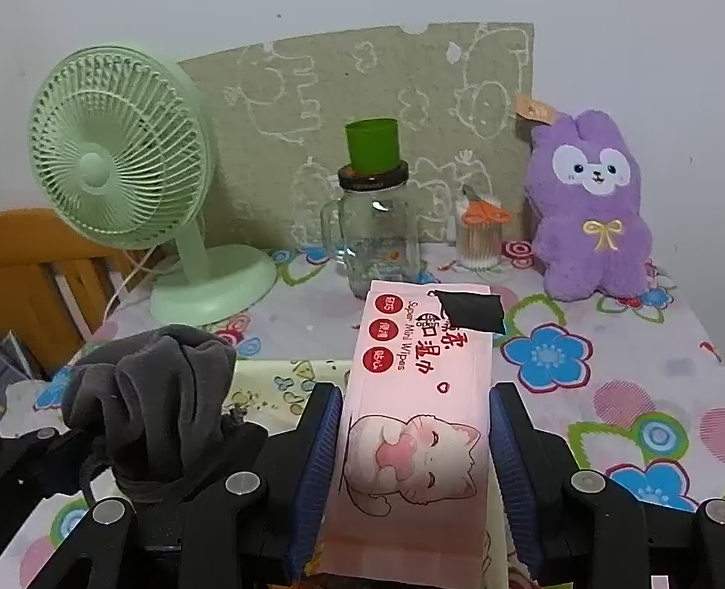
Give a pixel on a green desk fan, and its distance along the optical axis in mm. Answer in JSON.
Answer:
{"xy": [137, 175], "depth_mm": 365}

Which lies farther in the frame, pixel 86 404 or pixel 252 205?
pixel 252 205

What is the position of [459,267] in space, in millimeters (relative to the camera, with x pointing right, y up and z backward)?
(114, 32, -529)

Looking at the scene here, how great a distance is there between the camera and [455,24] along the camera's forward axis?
17.59 inches

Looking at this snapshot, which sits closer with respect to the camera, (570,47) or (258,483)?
(258,483)

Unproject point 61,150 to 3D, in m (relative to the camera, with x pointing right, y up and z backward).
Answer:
(-0.290, 0.131, -0.348)

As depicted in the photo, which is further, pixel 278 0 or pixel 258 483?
pixel 278 0

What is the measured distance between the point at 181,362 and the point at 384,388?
0.183ft

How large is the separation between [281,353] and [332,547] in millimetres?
346

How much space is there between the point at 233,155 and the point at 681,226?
630 mm

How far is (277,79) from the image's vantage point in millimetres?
515

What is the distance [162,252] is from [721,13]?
0.867 m

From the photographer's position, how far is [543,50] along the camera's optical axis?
1.454ft

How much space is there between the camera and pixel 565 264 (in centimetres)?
42.8

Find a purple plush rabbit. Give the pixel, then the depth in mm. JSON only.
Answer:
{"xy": [590, 204], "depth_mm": 416}

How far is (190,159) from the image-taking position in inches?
14.89

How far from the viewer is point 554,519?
2.66 inches

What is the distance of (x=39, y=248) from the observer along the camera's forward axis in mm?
682

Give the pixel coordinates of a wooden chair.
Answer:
[4,263]

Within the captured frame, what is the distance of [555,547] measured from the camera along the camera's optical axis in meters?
0.064
